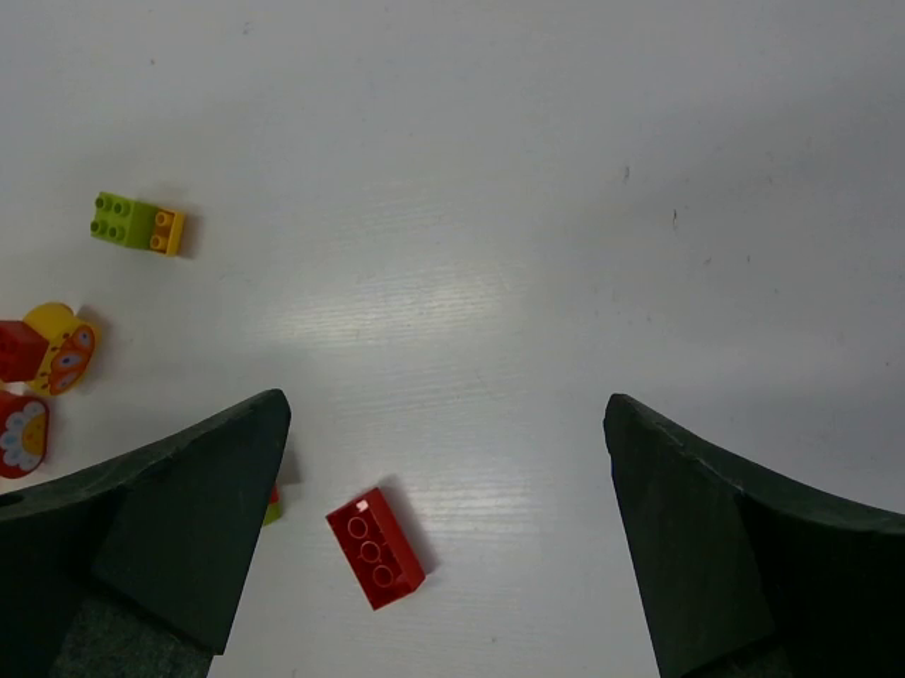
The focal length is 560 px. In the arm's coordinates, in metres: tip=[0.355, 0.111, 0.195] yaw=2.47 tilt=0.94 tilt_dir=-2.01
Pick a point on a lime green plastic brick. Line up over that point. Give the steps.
Lime green plastic brick: at (123, 222)
Where the gripper would land: (555, 376)
Gap right in the picture: about -0.275 m
Gap up in the picture: about 0.101 m
Picture right, in the arm's axes = (cos(yaw), sin(yaw)) = (cos(2.47), sin(2.47)) = (-0.783, 0.622)
Picture up, in the arm's axes = (-sin(yaw), cos(yaw)) = (-0.622, -0.783)
Move = gap right * picture right + gap up * picture up = -0.275 * (-0.783, 0.622) + 0.101 * (-0.622, -0.783) = (0.153, -0.250) m
Goal = tip + move = (0.355, 0.111) + (0.153, -0.250) = (0.508, -0.139) m
Length of the move = sqrt(0.153^2 + (-0.250)^2) = 0.293 m
Lined up before the move (within 0.02 m)? 0.293 >= 0.02, so no
